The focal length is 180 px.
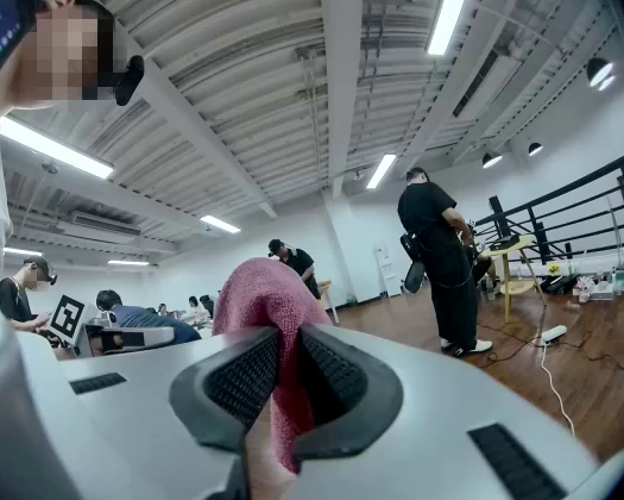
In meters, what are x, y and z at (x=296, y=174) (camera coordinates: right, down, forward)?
(-0.297, -1.538, 3.465)

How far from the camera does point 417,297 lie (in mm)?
3412

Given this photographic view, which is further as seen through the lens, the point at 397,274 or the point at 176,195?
the point at 397,274

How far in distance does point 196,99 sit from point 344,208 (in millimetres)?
3815

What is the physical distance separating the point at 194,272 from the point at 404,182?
6443 millimetres

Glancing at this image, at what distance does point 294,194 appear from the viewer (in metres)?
4.36

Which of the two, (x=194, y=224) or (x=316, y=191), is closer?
(x=194, y=224)

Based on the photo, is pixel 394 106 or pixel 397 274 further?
pixel 397 274

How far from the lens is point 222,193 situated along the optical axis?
10.456 feet

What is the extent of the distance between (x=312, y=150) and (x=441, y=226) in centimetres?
241.1

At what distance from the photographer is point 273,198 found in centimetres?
420.4

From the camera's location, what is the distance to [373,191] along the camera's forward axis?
14.957ft

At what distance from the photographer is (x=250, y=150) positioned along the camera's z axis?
233.9 cm

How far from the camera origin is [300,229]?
4.58 meters

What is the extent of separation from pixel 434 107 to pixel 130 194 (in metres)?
5.25

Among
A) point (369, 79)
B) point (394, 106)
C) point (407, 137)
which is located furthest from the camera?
point (407, 137)

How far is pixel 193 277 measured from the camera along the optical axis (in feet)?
14.77

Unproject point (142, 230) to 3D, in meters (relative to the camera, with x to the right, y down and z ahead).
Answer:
(-4.013, -0.392, 3.185)

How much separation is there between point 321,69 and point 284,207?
3427 millimetres

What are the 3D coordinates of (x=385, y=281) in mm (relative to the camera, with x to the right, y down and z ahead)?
(1727, 747, 4129)

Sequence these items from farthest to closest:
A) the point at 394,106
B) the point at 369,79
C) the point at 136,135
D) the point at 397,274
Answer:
the point at 397,274 > the point at 394,106 > the point at 369,79 > the point at 136,135

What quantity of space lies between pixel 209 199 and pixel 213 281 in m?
2.42

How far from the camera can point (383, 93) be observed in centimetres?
192.4
